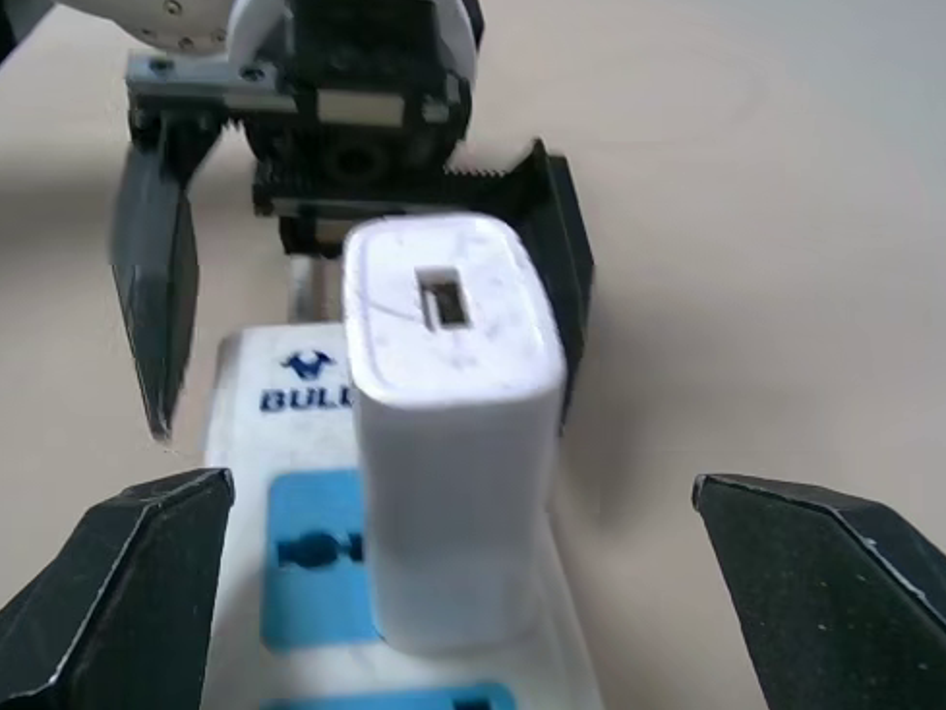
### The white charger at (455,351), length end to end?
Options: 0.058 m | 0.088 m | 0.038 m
0.058 m

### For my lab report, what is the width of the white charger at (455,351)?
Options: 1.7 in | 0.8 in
0.8 in

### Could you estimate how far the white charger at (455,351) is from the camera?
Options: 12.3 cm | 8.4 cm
8.4 cm

